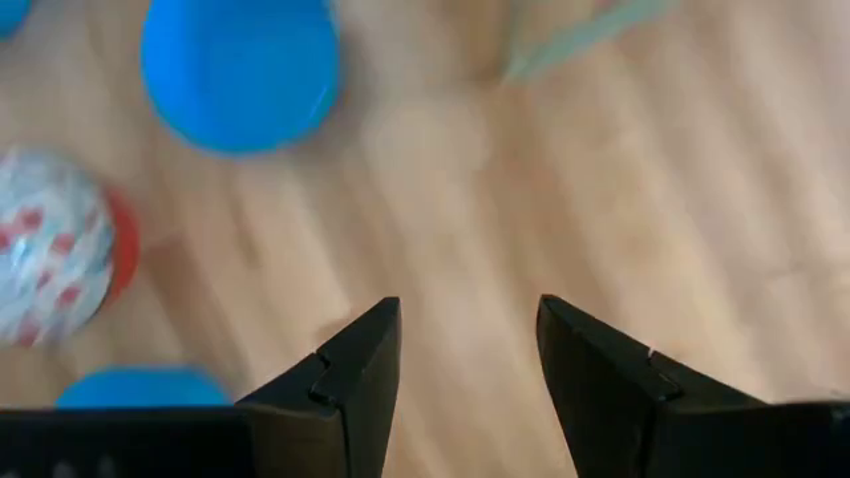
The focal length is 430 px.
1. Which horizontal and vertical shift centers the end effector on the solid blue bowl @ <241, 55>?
left 5.5in; up 2.8in
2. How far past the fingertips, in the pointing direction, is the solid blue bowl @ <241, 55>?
8.4in
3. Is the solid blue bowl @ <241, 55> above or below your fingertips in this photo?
above
